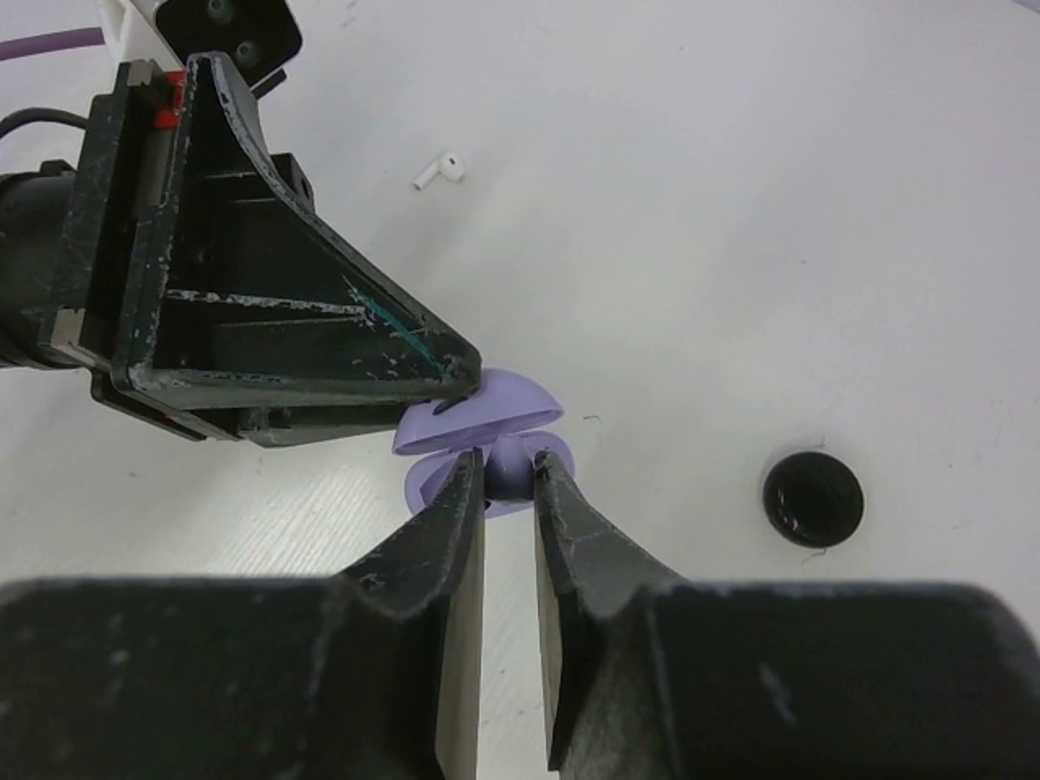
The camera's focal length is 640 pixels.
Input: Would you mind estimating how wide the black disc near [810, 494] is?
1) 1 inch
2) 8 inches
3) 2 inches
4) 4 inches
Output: 3
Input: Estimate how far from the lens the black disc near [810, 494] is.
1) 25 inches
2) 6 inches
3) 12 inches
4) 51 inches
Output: 3
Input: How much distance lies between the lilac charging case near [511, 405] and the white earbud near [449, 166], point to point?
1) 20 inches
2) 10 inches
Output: 2
